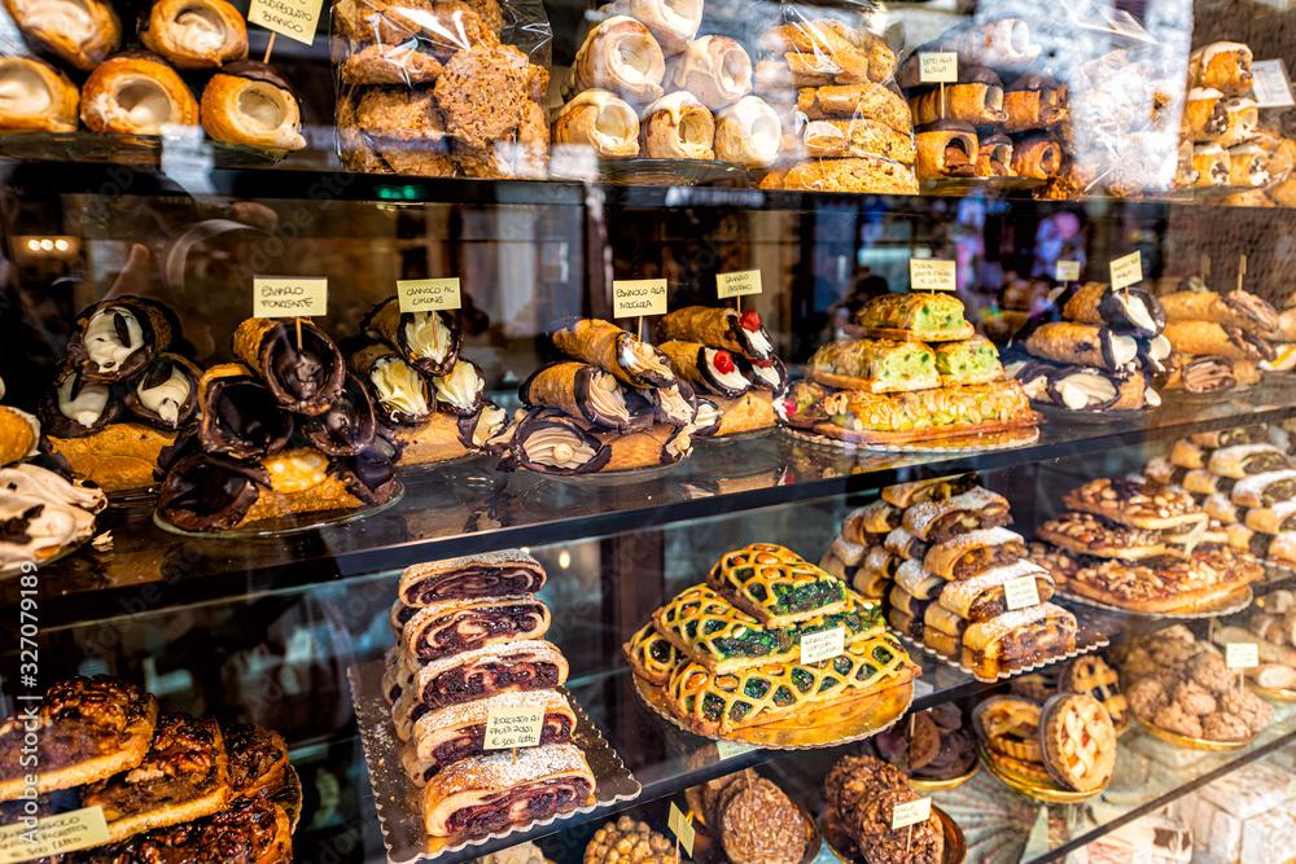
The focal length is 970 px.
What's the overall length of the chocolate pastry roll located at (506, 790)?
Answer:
~5.0 in
